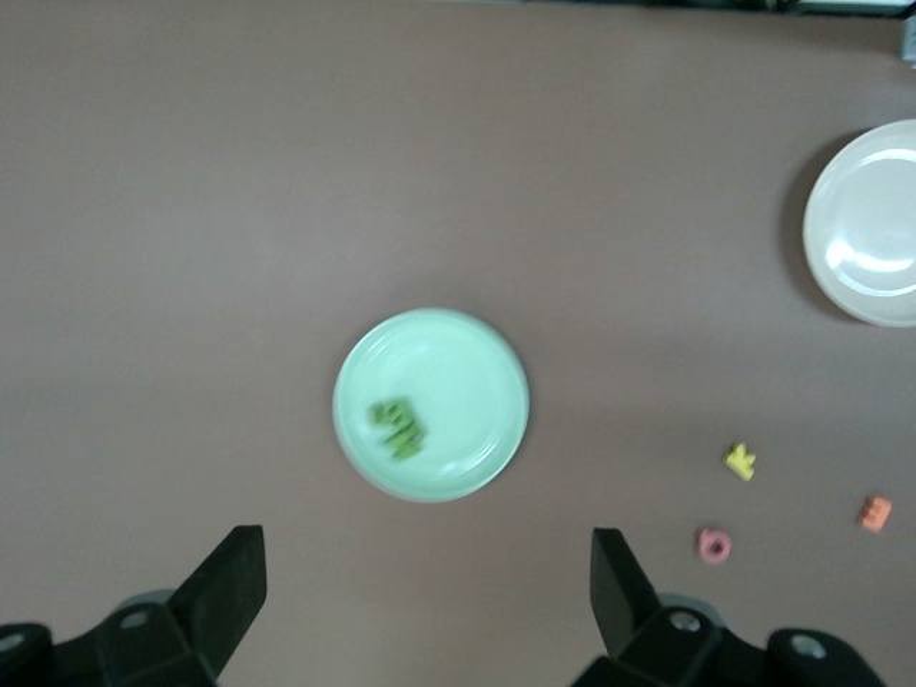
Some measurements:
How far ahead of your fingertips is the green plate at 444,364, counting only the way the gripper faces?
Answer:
43.3 centimetres
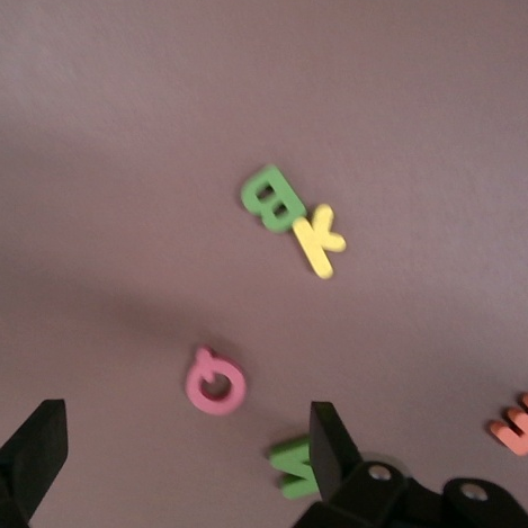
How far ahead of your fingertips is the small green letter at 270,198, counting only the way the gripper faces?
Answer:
6.7 centimetres
